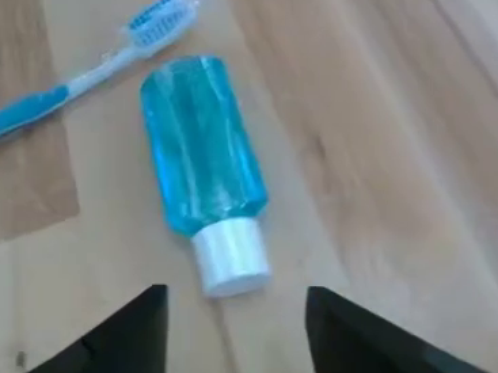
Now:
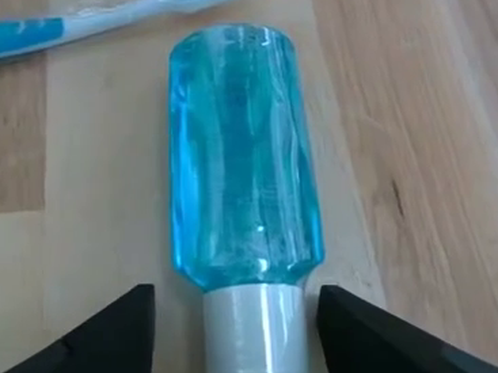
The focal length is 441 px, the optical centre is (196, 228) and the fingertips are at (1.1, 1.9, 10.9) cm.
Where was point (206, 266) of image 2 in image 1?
[191, 220]
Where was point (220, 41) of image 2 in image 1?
[169, 73]
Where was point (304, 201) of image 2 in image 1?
[249, 163]
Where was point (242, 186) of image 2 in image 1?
[201, 164]
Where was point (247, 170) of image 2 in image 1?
[203, 153]
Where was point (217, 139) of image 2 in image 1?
[180, 138]
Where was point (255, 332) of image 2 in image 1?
[225, 250]
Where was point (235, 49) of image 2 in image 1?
[182, 76]
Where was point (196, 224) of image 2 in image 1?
[178, 194]
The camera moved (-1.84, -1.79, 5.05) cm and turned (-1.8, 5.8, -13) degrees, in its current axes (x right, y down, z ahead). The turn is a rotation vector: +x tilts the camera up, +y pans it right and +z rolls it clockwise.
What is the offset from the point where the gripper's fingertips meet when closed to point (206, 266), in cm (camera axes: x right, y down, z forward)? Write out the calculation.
Match in image 1: (191, 220)
Lens distortion: small
With the camera's turn undone = (191, 220) rotated by (1.8, -5.8, 13) degrees = (150, 200)
Parallax in y = 200 - 266 = -66 px
Pixels from centre = 200 - 228 = -28 px
Depth = (focal length * move down - pixels from centre * move ahead) / parallax = (441 * (-1.79) - (-28) * 5.05) / (-66) = (-789.39 - (-141.4)) / (-66) = -647.99 / (-66) = 9.8 cm
Right of the camera = (x - centre x) * depth / focal length = (206 - 196) * 9.8 / 441 = 0.2 cm
Down from the camera = (y - centre y) * depth / focal length = (266 - 228) * 9.8 / 441 = 0.8 cm
Offset = (right, down, depth) - fingertips = (0.2, 0.8, 9.8) - (1.1, 1.9, 10.9) = (-0.9, -1.1, -1.1) cm
Between the fingers? maybe
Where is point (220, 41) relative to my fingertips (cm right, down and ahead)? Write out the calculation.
Match in image 1: (169, 73)
Lens distortion: small
With the camera's turn undone = (169, 73) rotated by (1.8, -5.8, 13) degrees = (162, 49)
Parallax in x = 162 - 220 = -58 px
Pixels from centre = 162 - 196 = -34 px
Depth = (focal length * move right - pixels from centre * move ahead) / parallax = (441 * (-1.84) - (-34) * 5.05) / (-58) = (-811.44 - (-171.7)) / (-58) = -639.74 / (-58) = 11.0 cm
Right of the camera = (x - centre x) * depth / focal length = (220 - 196) * 11.0 / 441 = 0.6 cm
Down from the camera = (y - centre y) * depth / focal length = (41 - 228) * 11.0 / 441 = -4.7 cm
Offset = (right, down, depth) - fingertips = (0.6, -4.7, 11.0) - (1.1, 1.9, 10.9) = (-0.5, -6.6, 0.1) cm
Between the fingers? no
